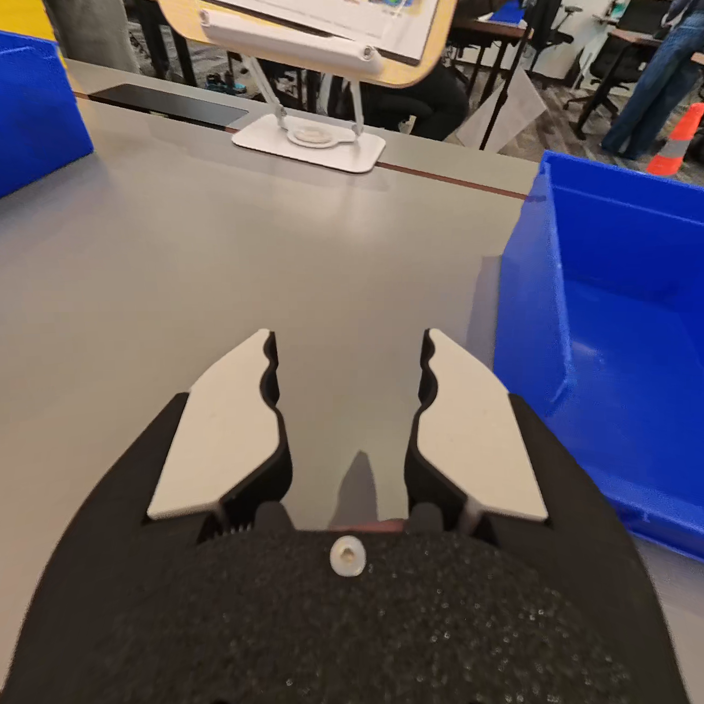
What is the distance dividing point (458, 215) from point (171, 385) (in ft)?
1.28

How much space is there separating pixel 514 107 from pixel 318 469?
251.0cm

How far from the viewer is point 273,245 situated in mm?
316

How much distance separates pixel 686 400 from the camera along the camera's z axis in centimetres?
24.3

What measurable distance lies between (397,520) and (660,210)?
1.210 feet

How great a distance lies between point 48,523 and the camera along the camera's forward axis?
152mm

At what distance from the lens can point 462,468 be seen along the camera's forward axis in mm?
68

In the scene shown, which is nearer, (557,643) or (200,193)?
(557,643)

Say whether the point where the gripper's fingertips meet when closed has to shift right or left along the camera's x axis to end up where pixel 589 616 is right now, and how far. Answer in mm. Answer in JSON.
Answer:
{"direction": "right", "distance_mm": 37}

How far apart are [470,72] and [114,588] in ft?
19.42

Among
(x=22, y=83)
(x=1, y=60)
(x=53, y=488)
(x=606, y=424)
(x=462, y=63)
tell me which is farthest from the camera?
(x=462, y=63)

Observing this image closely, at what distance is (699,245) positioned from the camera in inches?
11.13

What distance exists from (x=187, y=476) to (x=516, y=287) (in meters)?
0.25

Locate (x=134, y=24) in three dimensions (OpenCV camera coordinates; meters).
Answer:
(-2.473, -3.719, 3.357)

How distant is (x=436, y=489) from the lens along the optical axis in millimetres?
69

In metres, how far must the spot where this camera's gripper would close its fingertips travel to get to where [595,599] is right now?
0.12

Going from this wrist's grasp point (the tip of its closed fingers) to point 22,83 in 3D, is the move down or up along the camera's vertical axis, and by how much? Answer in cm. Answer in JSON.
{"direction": "up", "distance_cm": 26.3}

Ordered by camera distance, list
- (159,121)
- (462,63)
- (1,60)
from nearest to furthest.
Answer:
(1,60) < (159,121) < (462,63)

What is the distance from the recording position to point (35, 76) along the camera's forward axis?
30.8 centimetres

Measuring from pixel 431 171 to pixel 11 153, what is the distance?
518mm

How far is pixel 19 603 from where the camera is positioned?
0.13 meters

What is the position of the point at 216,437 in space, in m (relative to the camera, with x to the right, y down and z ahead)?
(-0.034, 0.022, 0.075)

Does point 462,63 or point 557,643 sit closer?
point 557,643

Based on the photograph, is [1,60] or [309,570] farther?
[1,60]

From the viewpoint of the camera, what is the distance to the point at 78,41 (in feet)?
2.87

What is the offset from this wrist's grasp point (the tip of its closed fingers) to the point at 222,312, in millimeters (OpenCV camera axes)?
(-109, -24, 108)

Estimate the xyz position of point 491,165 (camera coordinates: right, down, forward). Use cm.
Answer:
(24.5, -32.8, 51.8)
